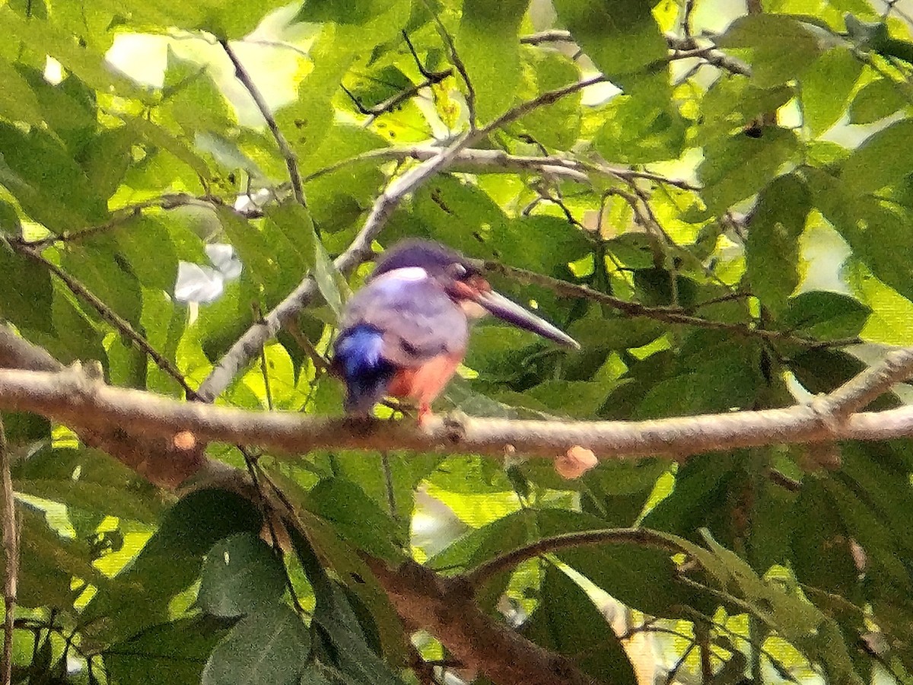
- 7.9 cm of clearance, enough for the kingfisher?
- Yes
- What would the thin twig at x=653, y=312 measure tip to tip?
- I'd guess 16.9 cm.
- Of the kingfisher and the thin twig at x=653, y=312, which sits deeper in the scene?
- The thin twig is the farther one.
